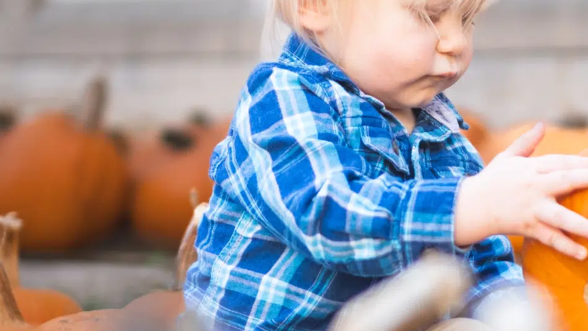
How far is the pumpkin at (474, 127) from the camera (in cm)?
291.4
